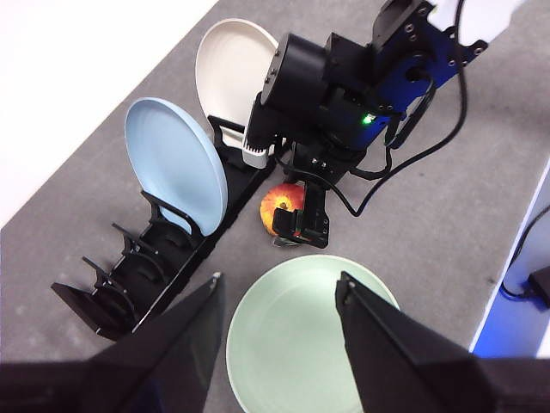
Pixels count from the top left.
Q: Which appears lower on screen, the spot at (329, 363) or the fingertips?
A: In the camera image, the spot at (329, 363) appears lower than the fingertips.
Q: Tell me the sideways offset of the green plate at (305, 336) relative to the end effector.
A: For the green plate at (305, 336): 1.1 inches to the right.
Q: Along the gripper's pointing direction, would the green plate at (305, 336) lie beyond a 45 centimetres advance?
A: No.
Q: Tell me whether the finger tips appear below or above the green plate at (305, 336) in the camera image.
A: In the camera image, the finger tips are above the green plate at (305, 336).
